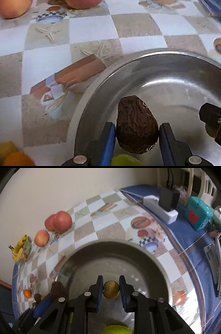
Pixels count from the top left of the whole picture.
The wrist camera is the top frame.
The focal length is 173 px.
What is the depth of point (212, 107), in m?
0.150
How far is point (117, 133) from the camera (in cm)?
11.8
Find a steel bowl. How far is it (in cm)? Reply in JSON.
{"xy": [188, 63], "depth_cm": 21.0}
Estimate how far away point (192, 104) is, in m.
0.206
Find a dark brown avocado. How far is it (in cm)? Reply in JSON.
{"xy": [136, 125], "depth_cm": 11.3}
